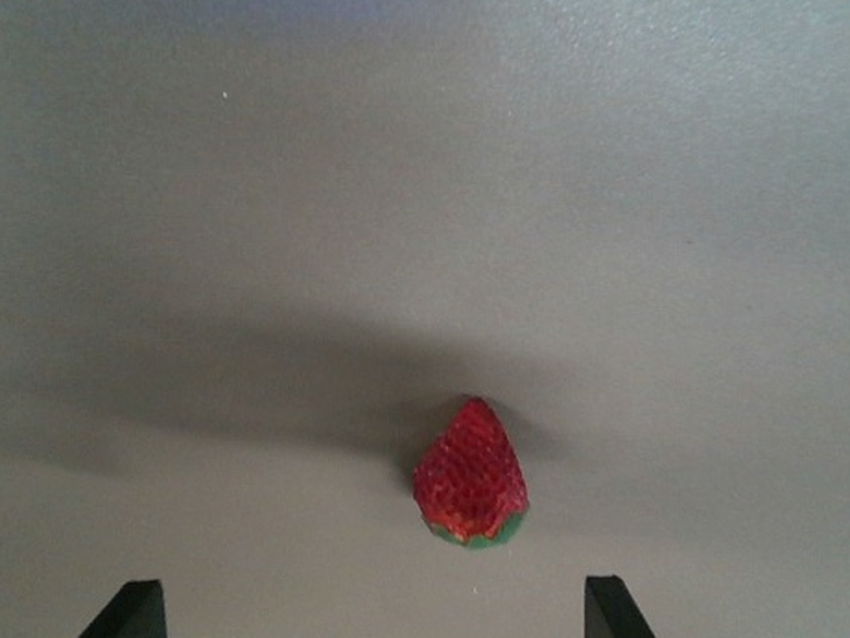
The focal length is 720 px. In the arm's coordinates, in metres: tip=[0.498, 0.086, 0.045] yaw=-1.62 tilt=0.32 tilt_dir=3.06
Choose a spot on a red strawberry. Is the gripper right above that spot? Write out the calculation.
Red strawberry: pixel (469, 485)
Spot straight below the gripper: (386, 458)
Offset right in the image ~ 0.023 m
Offset up in the image ~ 0.007 m (measured parallel to the ground, though from here the point appears below the landing spot)
Image right, in the arm's axes = (cos(yaw), sin(yaw)) = (cos(-1.62), sin(-1.62)) = (-0.049, -0.999)
Image up, in the arm's axes = (-sin(yaw), cos(yaw)) = (0.999, -0.049)
Move = offset right * image right + offset up * image up = 0.023 * (-0.049, -0.999) + 0.007 * (0.999, -0.049) = (0.006, -0.023) m
Target = tip + move = (0.498, 0.086) + (0.006, -0.023) = (0.504, 0.063) m
Distance to move = sqrt(0.006**2 + (-0.023)**2) = 0.024 m
Lined up (within 0.02 m)? 0.024 >= 0.02, so no
